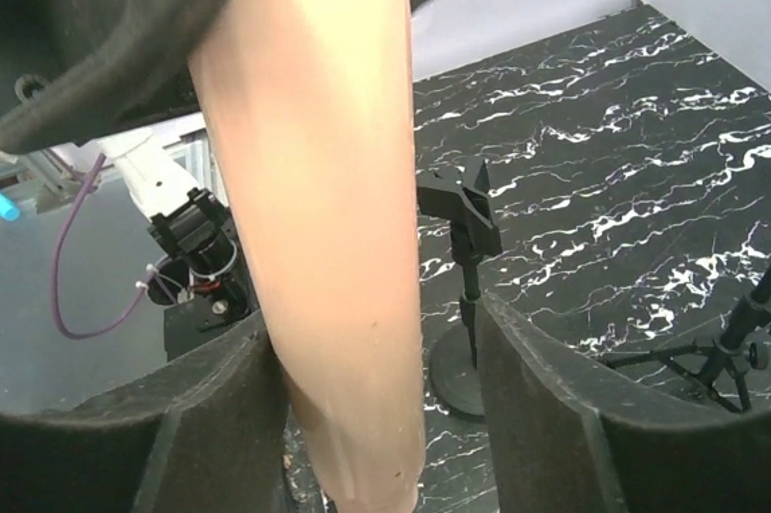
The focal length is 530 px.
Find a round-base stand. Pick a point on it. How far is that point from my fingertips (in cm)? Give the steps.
Where the fingertips would meet: at (386, 305), depth ≈ 14.9 cm
Round-base stand: at (454, 380), depth ≈ 53.3 cm
Forward = object depth - fingertip depth = 53.3 - 14.9 = 38.4 cm
Right of the fingertips ≈ 6.5 cm
Down from the fingertips ≈ 12.8 cm
Total distance = sqrt(forward^2 + right^2 + down^2) = sqrt(38.4^2 + 6.5^2 + 12.8^2) = 41.0 cm
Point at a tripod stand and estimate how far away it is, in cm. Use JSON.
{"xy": [727, 353], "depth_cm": 41.2}
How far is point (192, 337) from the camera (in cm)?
64.2
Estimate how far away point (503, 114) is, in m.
0.787
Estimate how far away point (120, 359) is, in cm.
64.4
